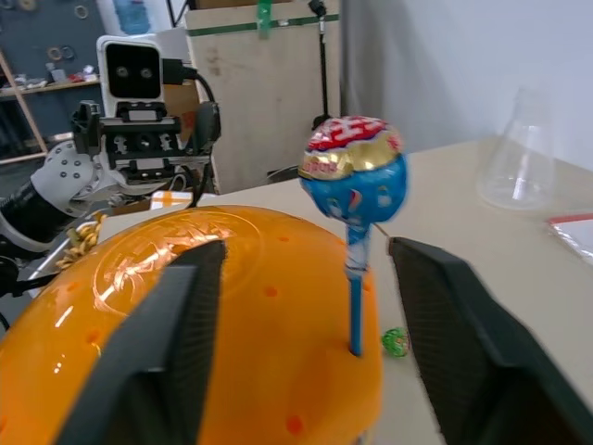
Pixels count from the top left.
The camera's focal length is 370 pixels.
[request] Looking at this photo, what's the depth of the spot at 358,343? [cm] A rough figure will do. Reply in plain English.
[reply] Measured from the camera, the spot at 358,343 is 13 cm away.
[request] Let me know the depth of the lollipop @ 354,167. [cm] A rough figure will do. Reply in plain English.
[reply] From the lens, the lollipop @ 354,167 is about 11 cm away.
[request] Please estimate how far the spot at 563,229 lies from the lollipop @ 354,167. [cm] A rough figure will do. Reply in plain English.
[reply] The straight-line distance between the spot at 563,229 and the lollipop @ 354,167 is 48 cm.
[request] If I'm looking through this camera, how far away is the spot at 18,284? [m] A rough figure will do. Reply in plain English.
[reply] The spot at 18,284 appears at a camera distance of 0.33 m.
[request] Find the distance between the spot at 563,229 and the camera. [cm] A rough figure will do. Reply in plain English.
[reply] Seen from the camera, the spot at 563,229 lies at a depth of 46 cm.
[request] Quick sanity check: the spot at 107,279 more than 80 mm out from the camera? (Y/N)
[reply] Y
